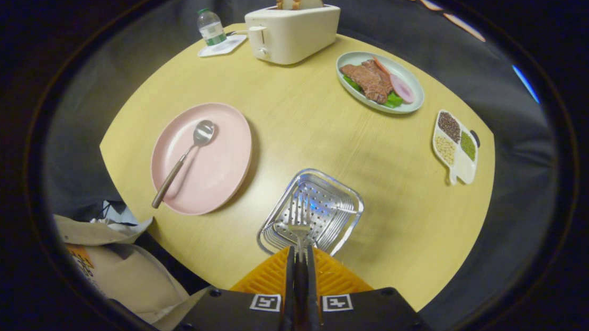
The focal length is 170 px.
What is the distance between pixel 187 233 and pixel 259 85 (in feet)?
1.177

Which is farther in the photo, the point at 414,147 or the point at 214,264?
the point at 414,147

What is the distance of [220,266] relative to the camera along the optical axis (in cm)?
23.4

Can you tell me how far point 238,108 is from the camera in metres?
0.308

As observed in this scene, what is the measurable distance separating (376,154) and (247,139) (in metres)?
0.216

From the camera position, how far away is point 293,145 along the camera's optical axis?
0.285 m

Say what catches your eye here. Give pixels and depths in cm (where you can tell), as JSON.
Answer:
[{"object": "white toaster", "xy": [294, 34]}, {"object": "beige bag", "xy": [121, 269]}, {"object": "spoon", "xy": [185, 158], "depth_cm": 27.6}, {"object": "wire cutlery holder", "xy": [344, 195]}, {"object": "fork", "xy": [298, 224]}, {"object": "water bottle", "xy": [210, 27]}]

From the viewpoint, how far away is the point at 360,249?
0.780 ft

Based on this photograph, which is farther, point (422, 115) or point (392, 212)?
point (422, 115)

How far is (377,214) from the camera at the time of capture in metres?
0.250

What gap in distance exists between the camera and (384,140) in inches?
10.93

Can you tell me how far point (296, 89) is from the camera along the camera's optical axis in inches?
12.25

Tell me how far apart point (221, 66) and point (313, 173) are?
0.387 meters

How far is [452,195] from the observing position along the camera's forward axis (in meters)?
0.240

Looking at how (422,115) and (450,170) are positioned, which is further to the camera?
(422,115)

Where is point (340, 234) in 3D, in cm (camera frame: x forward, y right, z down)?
(23.6, 6.8, 11.9)

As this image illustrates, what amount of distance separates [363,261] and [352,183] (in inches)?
6.20

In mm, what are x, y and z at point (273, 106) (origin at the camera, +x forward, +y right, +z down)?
(304, -39, -127)
